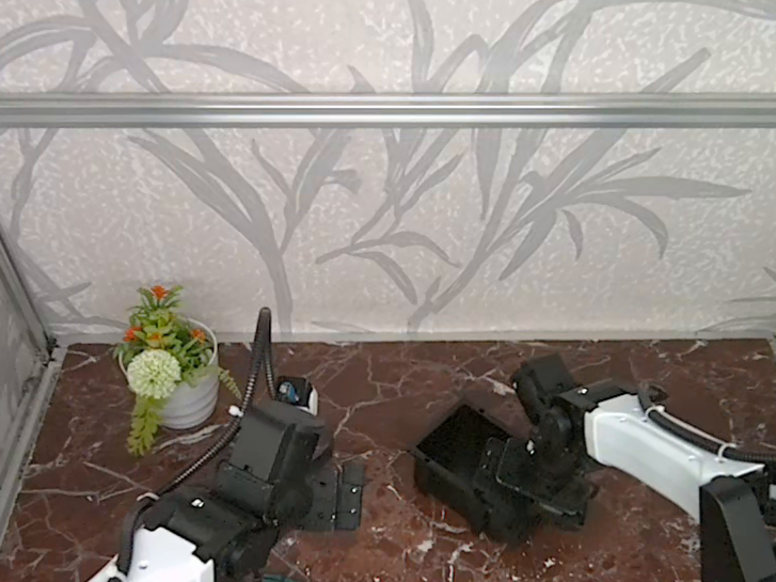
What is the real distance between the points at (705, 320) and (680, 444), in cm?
69.8
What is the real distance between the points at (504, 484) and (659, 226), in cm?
48.5
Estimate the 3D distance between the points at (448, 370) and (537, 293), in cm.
18.6
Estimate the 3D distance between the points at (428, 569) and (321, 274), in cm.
47.7
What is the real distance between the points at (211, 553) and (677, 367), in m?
0.878
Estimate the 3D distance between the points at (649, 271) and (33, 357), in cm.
97.9
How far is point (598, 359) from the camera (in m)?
1.222
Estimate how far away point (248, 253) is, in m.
1.157
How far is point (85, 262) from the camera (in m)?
1.161
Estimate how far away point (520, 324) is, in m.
1.269
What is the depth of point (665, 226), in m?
1.132
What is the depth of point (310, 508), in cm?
75.4
